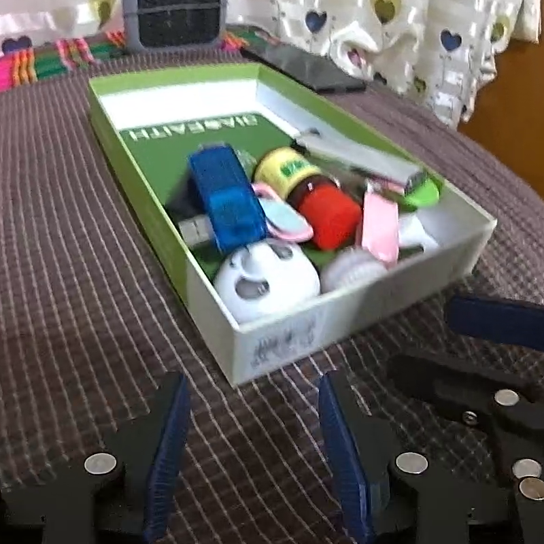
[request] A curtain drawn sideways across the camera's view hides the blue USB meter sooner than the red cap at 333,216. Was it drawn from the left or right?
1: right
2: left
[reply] 2
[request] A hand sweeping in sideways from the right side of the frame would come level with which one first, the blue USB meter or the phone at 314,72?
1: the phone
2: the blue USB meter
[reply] 1
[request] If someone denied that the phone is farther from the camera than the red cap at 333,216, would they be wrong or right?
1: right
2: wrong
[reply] 2
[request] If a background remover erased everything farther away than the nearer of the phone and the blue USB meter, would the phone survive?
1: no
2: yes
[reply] 1
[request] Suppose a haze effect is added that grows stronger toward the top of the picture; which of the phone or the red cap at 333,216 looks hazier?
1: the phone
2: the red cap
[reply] 1
